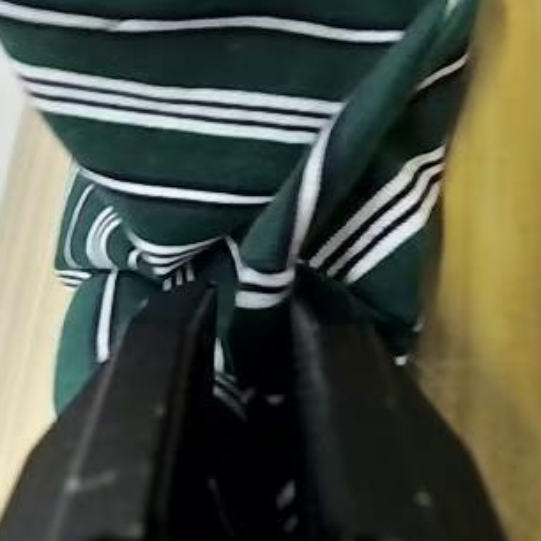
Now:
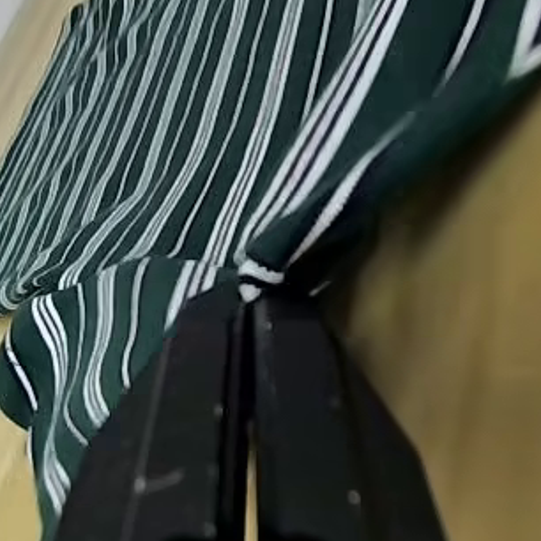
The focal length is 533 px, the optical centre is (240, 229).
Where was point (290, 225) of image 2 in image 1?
on the gripper
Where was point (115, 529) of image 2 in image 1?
on the gripper
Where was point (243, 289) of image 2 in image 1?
on the gripper
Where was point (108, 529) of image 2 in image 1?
on the gripper
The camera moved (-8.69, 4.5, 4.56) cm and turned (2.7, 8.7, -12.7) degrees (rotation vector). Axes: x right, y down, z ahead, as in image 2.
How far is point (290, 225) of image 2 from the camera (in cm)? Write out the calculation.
Match in image 1: it moves with the camera, so can't triangulate
Estimated depth ≈ 9.7 cm
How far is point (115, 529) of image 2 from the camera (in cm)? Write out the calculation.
Match in image 1: it moves with the camera, so can't triangulate
Estimated depth ≈ 5.2 cm
